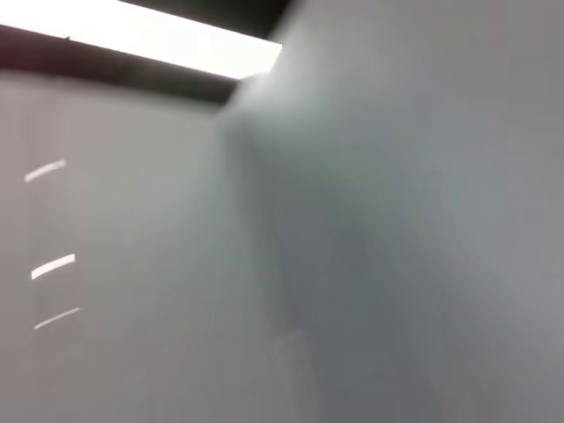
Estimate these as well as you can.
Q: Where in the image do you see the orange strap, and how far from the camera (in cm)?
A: I can't spot any orange strap.
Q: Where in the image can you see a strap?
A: No strap in view, so I can't say.
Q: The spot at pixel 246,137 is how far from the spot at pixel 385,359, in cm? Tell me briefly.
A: About 55.1 cm.
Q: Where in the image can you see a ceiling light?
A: 150,40
